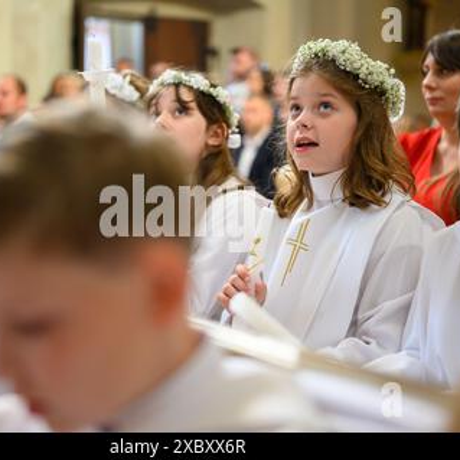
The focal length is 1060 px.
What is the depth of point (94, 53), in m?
2.877
